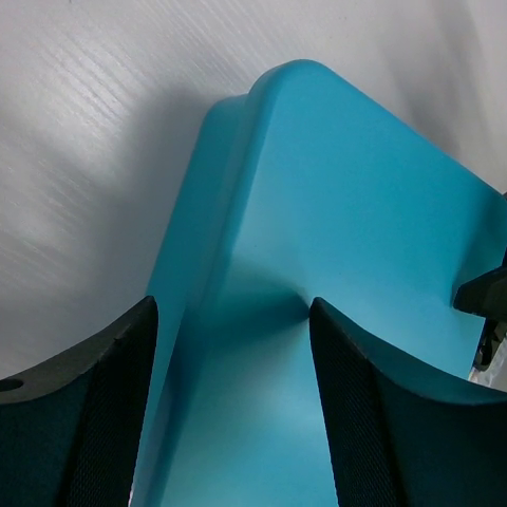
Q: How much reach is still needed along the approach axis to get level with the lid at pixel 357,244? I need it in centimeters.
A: Approximately 2.4 cm.
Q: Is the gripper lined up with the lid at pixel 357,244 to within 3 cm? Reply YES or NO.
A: NO
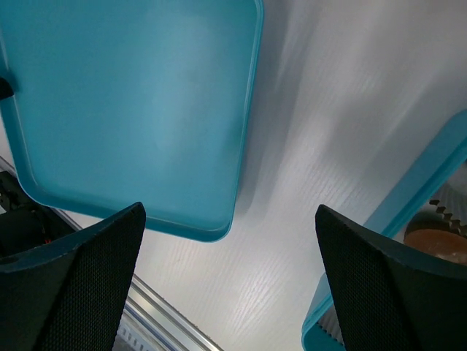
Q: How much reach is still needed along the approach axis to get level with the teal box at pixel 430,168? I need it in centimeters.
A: Approximately 0.9 cm.
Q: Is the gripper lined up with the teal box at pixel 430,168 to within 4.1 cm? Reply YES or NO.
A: NO
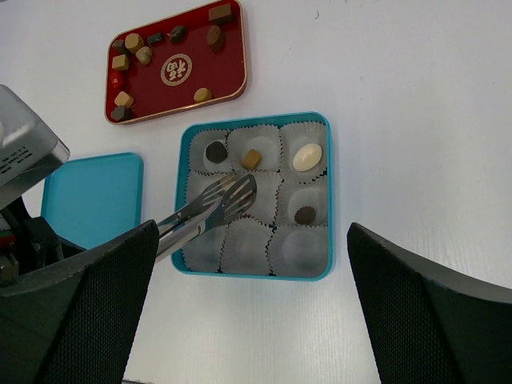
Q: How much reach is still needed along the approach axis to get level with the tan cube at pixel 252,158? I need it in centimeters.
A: Approximately 20.7 cm.
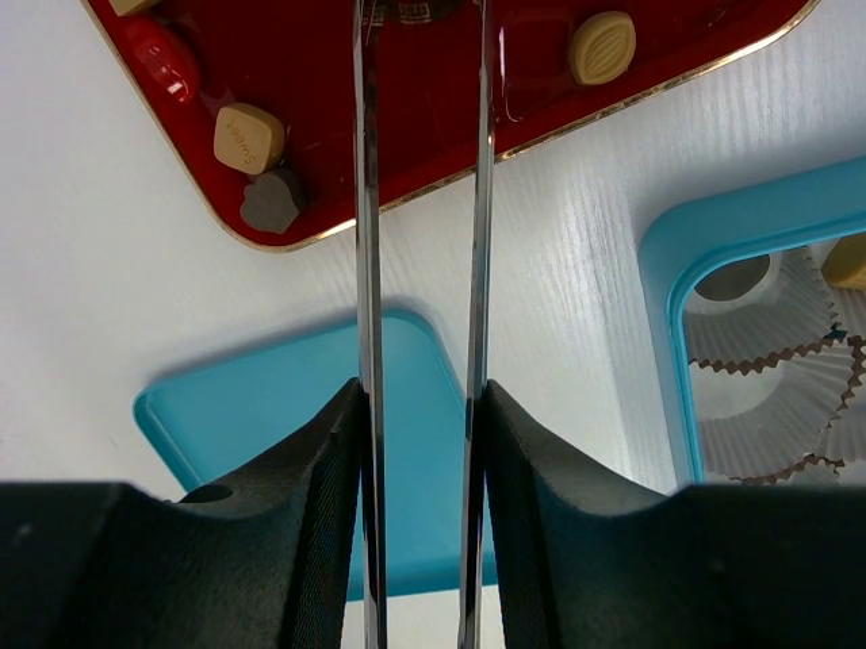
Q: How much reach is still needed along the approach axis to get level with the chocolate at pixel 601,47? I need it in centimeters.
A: Approximately 10.5 cm.
